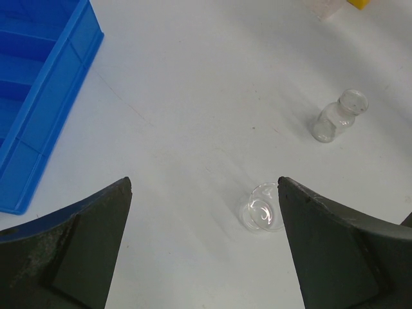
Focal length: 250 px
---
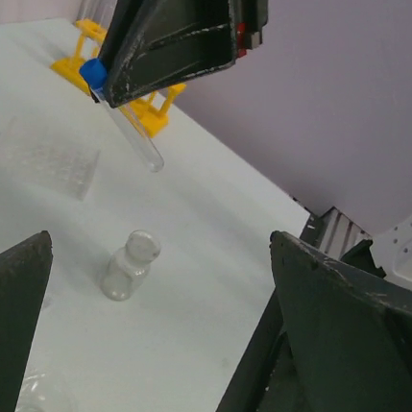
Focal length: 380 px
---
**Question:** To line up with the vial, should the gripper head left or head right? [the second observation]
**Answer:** left

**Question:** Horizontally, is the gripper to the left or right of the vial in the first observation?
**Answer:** left

